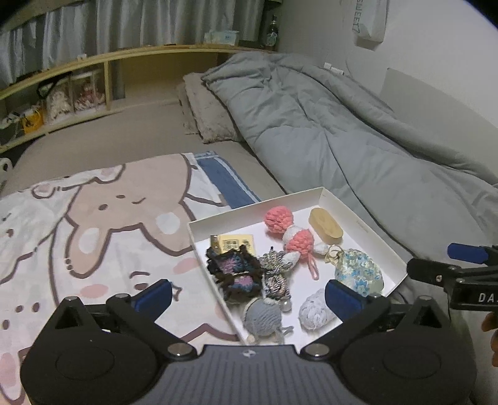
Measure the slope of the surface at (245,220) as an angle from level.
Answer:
77°
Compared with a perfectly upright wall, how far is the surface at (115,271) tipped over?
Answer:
90°
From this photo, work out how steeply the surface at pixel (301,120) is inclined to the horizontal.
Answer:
22°
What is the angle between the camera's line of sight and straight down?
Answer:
51°
